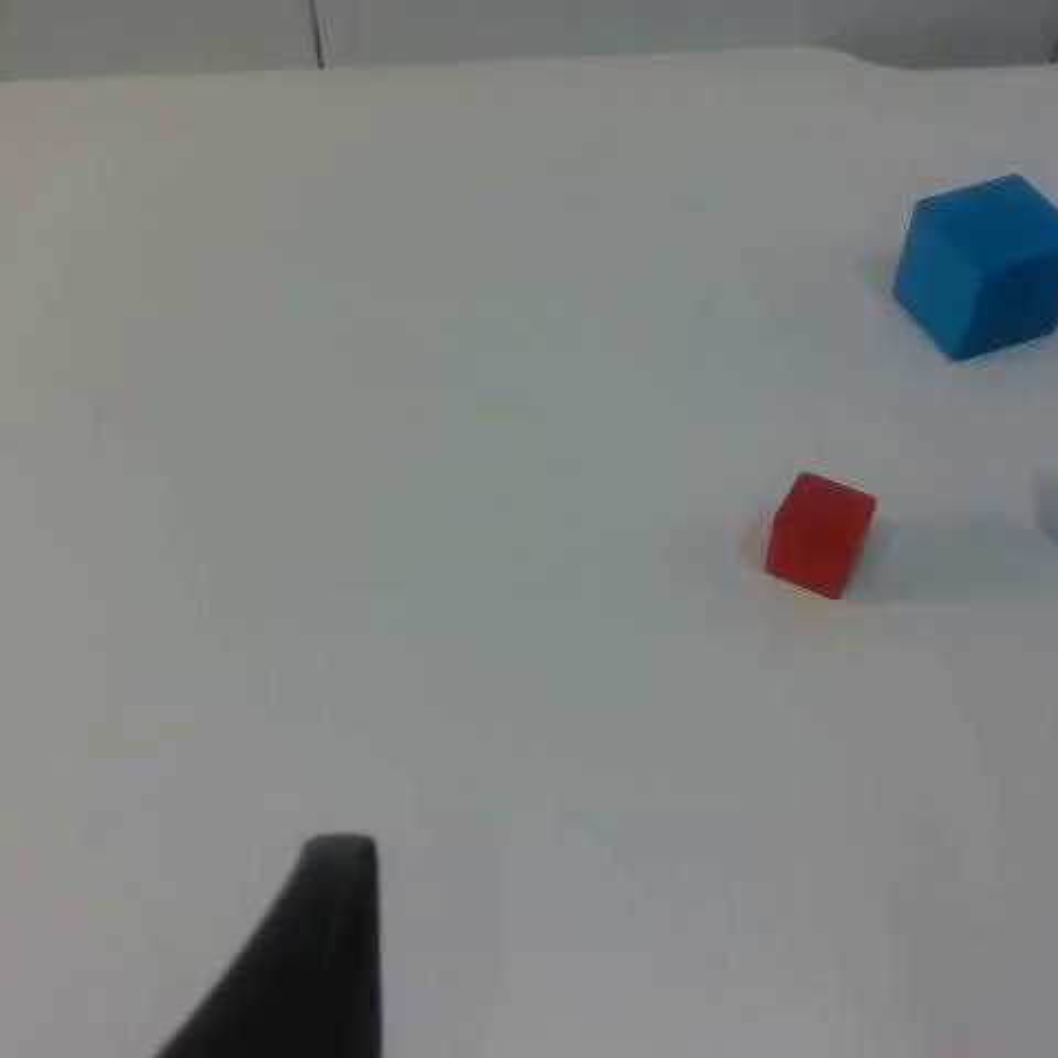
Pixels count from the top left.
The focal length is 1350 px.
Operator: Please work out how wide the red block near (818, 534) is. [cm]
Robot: 3.2
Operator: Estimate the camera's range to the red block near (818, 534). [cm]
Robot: 47.5
